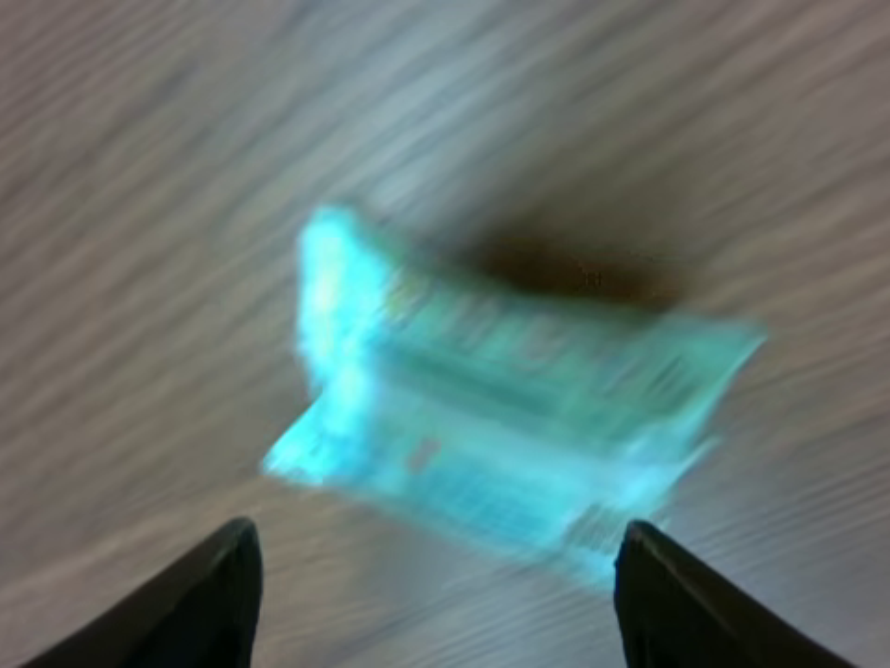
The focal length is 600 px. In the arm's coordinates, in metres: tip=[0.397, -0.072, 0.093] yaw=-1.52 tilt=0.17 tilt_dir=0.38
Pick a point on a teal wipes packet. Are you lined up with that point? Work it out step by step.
Teal wipes packet: at (505, 418)
Where the gripper would land: (452, 377)
Gap right in the image ≈ 0.015 m
Gap up in the image ≈ -0.010 m
Image right, in the arm's axes = (cos(yaw), sin(yaw)) = (cos(-1.52), sin(-1.52)) = (0.051, -0.999)
Image up, in the arm's axes = (-sin(yaw), cos(yaw)) = (0.999, 0.051)
Move = gap right × image right + gap up × image up = 0.015 × (0.051, -0.999) + (-0.010) × (0.999, 0.051) = (-0.009, -0.015) m
New position = tip + move = (0.397, -0.072) + (-0.009, -0.015) = (0.388, -0.087) m
Length of the move = √((-0.009)² + (-0.015)²) = 0.017 m
Lined up (within 0.02 m)? 0.017 < 0.02, so yes
